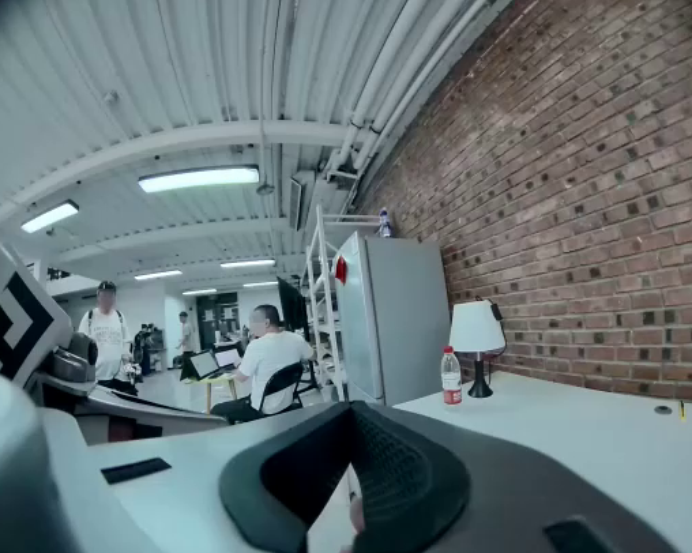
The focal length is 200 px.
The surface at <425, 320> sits 1038 millimetres from the camera.
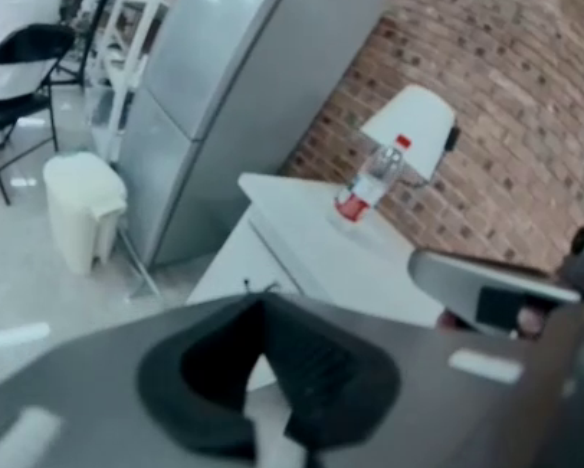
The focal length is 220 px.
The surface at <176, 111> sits 490 millimetres from the camera.
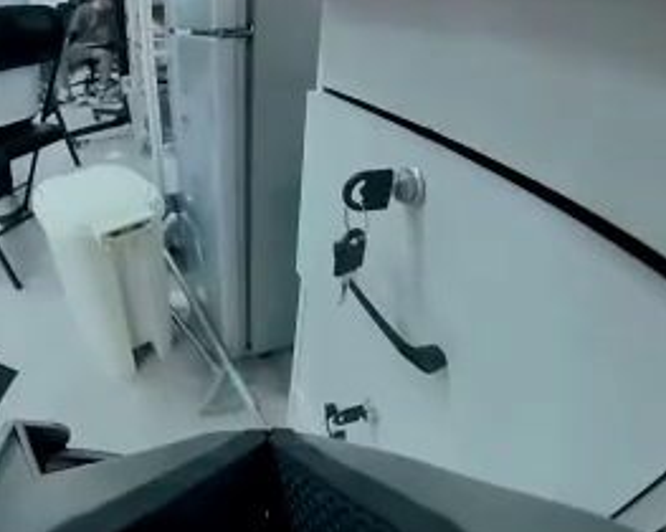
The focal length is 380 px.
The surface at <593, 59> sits 101 millimetres from the camera.
